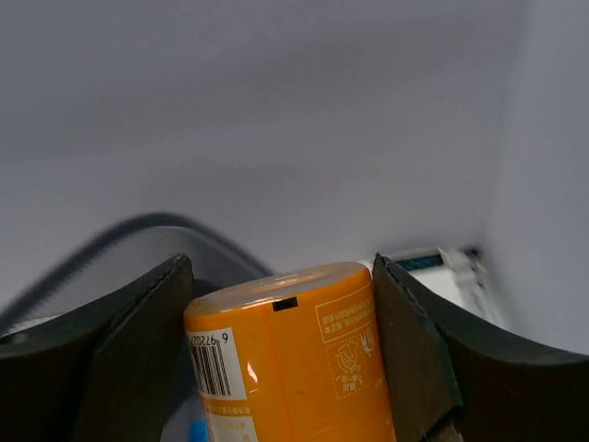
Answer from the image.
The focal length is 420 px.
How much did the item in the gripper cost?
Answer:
Can't tell from the photo
Relative to the camera, is the held orange bottle seen at (290,383) nearer than the point at (412,69)? Reply YES or NO.
Answer:
YES
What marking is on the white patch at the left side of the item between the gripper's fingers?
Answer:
A black barcode with digits
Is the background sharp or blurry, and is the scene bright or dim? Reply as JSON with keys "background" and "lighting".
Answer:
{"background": "blurry", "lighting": "dim"}
